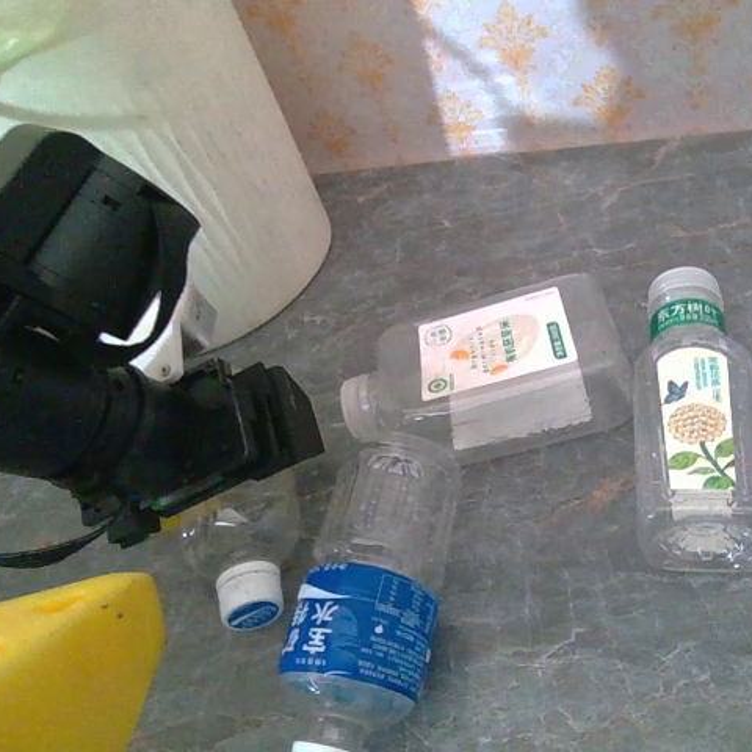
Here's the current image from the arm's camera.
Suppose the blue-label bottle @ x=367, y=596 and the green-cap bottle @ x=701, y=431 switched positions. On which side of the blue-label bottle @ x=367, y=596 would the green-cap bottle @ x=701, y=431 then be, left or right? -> left
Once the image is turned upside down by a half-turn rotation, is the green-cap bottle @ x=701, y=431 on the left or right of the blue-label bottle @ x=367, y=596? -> left
